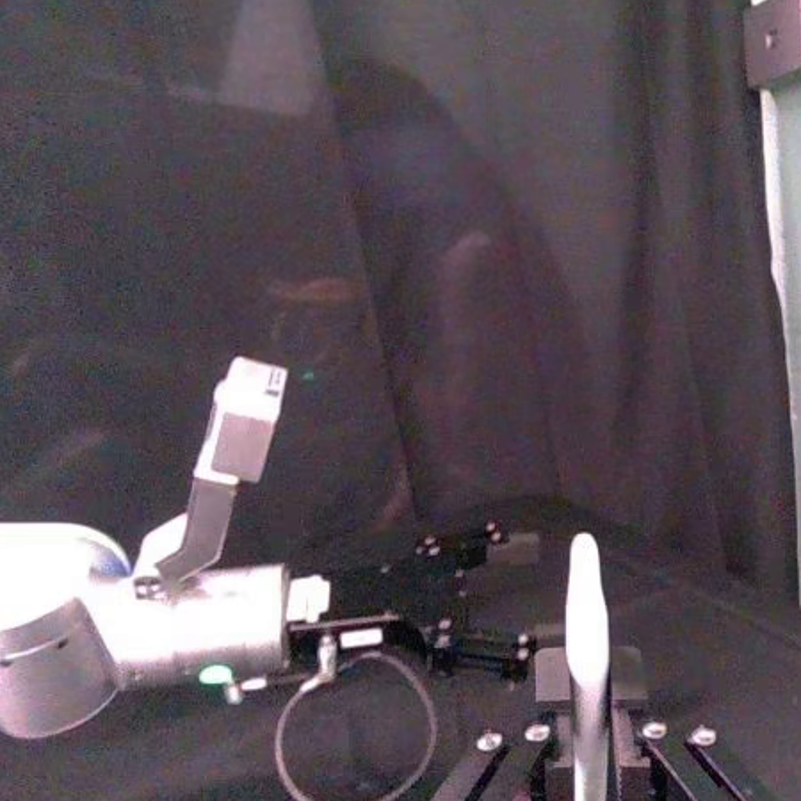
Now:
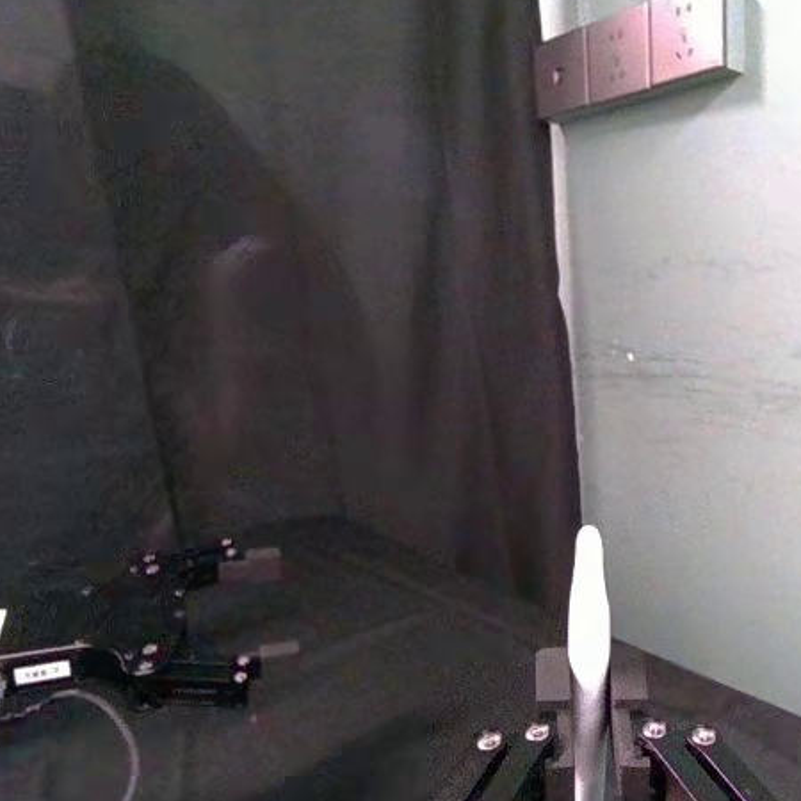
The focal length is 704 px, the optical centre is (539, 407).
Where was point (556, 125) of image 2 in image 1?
[767, 92]
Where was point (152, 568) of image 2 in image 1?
[433, 550]
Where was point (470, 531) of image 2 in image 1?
[679, 510]
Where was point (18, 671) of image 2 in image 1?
[344, 636]
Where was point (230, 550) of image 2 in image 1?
[495, 535]
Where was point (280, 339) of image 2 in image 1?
[499, 326]
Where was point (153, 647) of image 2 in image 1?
[447, 622]
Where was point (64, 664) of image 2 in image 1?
[377, 632]
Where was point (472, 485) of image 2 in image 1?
[681, 464]
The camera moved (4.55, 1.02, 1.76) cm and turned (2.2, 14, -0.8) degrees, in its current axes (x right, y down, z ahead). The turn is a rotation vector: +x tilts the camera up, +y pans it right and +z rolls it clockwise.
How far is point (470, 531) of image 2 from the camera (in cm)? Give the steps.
In image 1: (679, 510)
Lens distortion: small
Without the rotation = (679, 510) rotated by (-2.2, -14, 0.8) degrees = (504, 537)
Disparity in x = 504 − 470 = 34 px
Pixels from centre = 504 − 539 = -35 px
Depth = (focal length × move right − pixels from centre × move ahead) / disparity = (704 × 4.55 − (-35) × 1.76) / 34 = (3203.2 − (-61.6)) / 34 = 3264.8 / 34 = 96.0 cm
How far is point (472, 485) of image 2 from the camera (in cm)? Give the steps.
In image 1: (681, 464)
Lens distortion: small
Without the rotation = (681, 464) rotated by (-2.2, -14, 0.8) degrees = (506, 491)
Disparity in x = 506 − 472 = 34 px
Pixels from centre = 506 − 539 = -33 px
Depth = (focal length × move right − pixels from centre × move ahead) / disparity = (704 × 4.55 − (-33) × 1.76) / 34 = (3203.2 − (-58.08)) / 34 = 3261.28 / 34 = 95.9 cm
